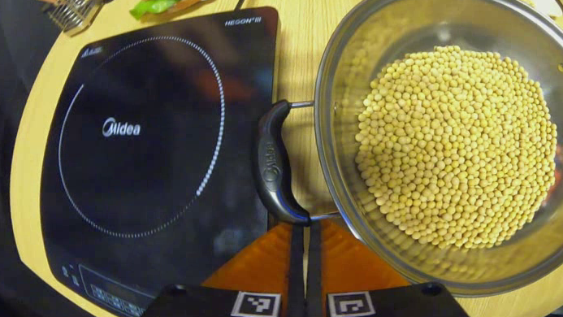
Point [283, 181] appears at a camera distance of 5 inches.
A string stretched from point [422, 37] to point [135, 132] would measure 10 inches.
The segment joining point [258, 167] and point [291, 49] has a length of 6 inches.
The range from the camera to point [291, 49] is 9 inches.
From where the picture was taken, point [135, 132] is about 7 inches away.
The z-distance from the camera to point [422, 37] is 7 inches.
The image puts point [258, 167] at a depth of 6 inches.
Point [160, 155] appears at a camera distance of 7 inches.
